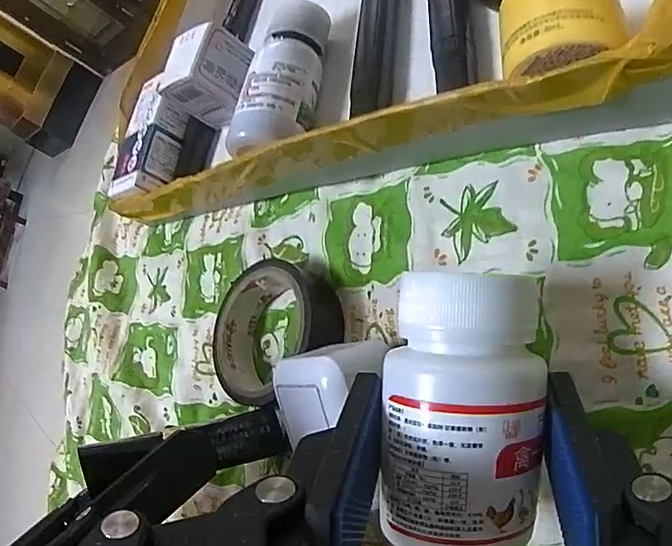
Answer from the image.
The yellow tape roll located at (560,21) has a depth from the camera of 117 millimetres.
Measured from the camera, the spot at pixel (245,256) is 242 millimetres away.
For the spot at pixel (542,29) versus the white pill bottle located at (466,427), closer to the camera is the white pill bottle located at (466,427).
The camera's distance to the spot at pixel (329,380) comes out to 148 millimetres.
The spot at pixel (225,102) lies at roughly 257 millimetres from the camera.
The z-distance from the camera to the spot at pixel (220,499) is 212 millimetres.
